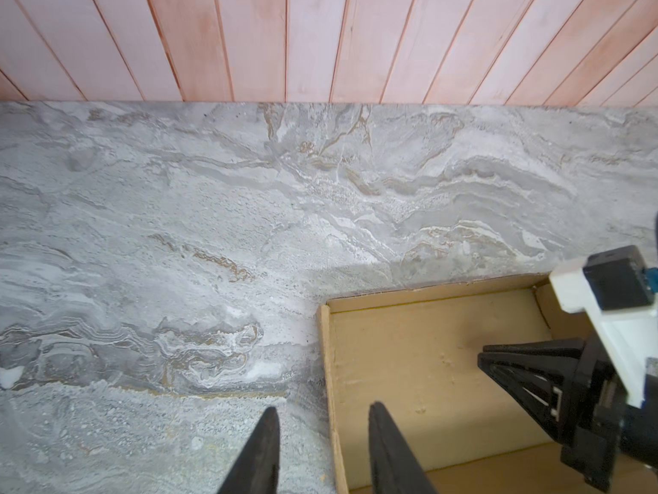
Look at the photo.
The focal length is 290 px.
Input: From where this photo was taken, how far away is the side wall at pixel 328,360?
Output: 9.8 in
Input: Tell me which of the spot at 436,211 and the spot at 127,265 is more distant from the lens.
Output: The spot at 436,211
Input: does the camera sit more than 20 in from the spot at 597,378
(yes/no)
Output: No
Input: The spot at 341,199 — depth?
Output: 14.5 in
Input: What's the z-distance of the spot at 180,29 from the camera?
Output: 12.6 in
